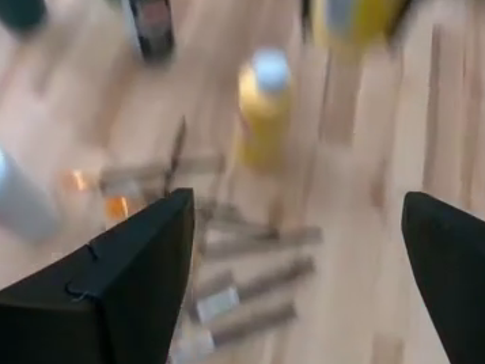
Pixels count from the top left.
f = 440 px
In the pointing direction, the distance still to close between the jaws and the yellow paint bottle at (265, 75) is 25.2 cm.
